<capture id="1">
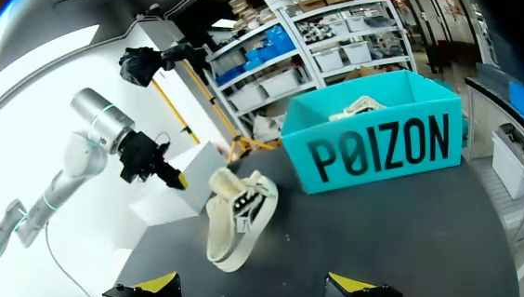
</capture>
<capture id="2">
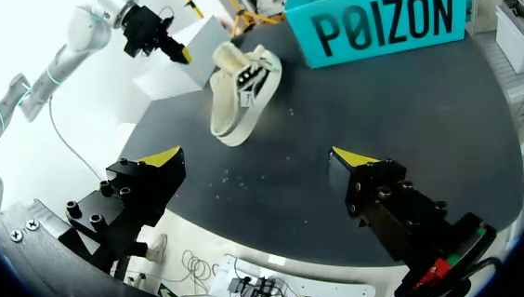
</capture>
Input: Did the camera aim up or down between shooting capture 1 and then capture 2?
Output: down
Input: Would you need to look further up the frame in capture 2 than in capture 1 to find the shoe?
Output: yes
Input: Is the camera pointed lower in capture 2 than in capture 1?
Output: yes
